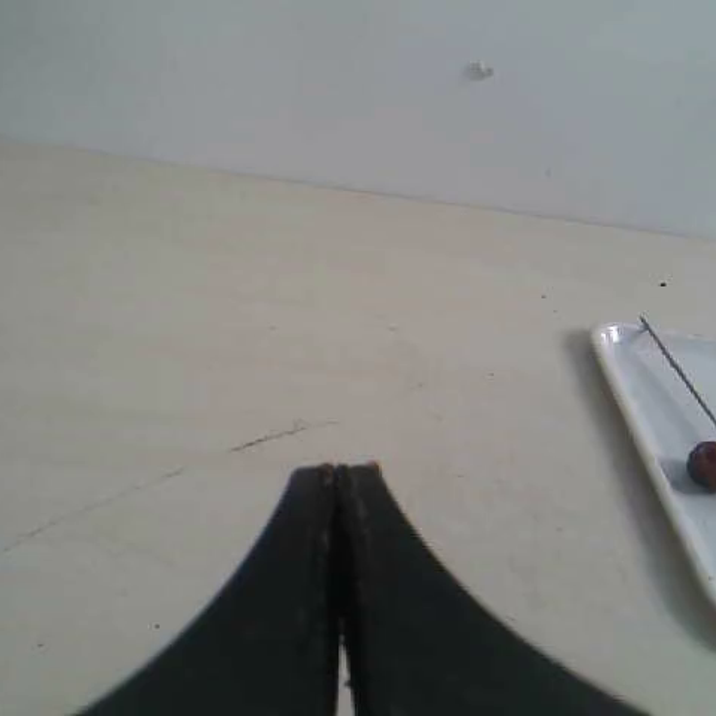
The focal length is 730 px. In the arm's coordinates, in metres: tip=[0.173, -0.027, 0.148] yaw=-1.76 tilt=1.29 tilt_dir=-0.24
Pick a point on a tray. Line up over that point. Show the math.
Tray: at (685, 524)
Where the gripper would land: below the picture
Offset right in the picture ≈ 0.214 m
Offset up in the picture ≈ 0.158 m
Picture right, in the arm's axes = (cos(yaw), sin(yaw)) = (cos(-1.76), sin(-1.76)) = (-0.188, -0.982)
Picture up, in the arm's axes = (-sin(yaw), cos(yaw)) = (0.982, -0.188)
Move = offset right × picture right + offset up × picture up = 0.214 × (-0.188, -0.982) + 0.158 × (0.982, -0.188) = (0.115, -0.240) m
Goal = tip + move = (0.173, -0.027) + (0.115, -0.240) = (0.288, -0.267) m
Distance to move = √(0.115² + (-0.240)²) = 0.266 m
Lined up to begin with (within 0.02 m)? 0.266 ≥ 0.02, so no
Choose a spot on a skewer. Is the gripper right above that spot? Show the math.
Skewer: at (692, 390)
Where the gripper would land: below the picture
Offset right in the picture ≈ 0.277 m
Offset up in the picture ≈ 0.284 m
Picture right, in the arm's axes = (cos(yaw), sin(yaw)) = (cos(-1.76), sin(-1.76)) = (-0.188, -0.982)
Picture up, in the arm's axes = (-sin(yaw), cos(yaw)) = (0.982, -0.188)
Move = offset right × picture right + offset up × picture up = 0.277 × (-0.188, -0.982) + 0.284 × (0.982, -0.188) = (0.227, -0.325) m
Goal = tip + move = (0.173, -0.027) + (0.227, -0.325) = (0.400, -0.352) m
Distance to move = √(0.227² + (-0.325)²) = 0.396 m
Lined up (within 0.02 m)? 0.396 ≥ 0.02, so no
